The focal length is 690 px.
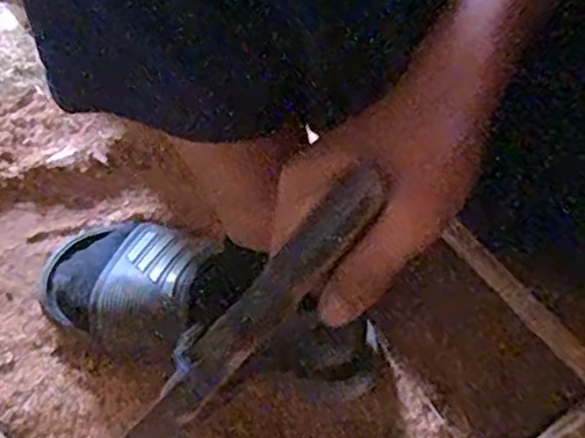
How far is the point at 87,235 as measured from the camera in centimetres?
57.5

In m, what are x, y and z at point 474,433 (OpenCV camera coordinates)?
(0.125, 0.152, 0.547)

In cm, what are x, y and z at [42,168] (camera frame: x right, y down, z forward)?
(-22.8, -4.5, 60.0)

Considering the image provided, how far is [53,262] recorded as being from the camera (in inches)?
21.56

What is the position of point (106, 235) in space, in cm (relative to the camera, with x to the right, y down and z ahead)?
(-15.8, 1.4, 56.8)

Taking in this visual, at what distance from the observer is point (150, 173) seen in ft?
2.017

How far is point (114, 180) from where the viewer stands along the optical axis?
609 mm

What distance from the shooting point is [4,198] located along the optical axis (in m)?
0.590

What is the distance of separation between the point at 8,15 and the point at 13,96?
0.110 m

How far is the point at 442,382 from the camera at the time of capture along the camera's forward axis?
0.566 m

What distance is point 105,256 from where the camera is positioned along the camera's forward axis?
538mm

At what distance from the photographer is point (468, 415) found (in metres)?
0.555

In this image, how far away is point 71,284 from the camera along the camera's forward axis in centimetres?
51.1
